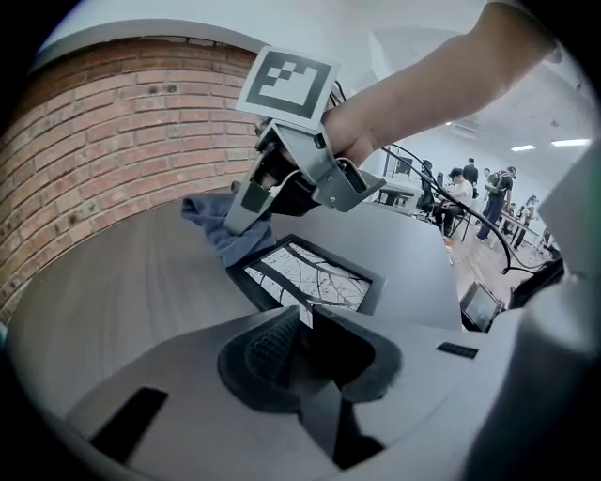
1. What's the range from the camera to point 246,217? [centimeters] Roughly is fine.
14 cm
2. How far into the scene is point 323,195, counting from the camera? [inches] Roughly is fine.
5 in
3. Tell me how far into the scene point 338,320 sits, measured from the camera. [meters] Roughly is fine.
0.08 m
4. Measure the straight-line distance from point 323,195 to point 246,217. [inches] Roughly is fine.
3 in
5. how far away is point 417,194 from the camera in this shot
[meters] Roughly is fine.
0.85 m
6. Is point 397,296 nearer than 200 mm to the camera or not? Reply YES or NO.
YES
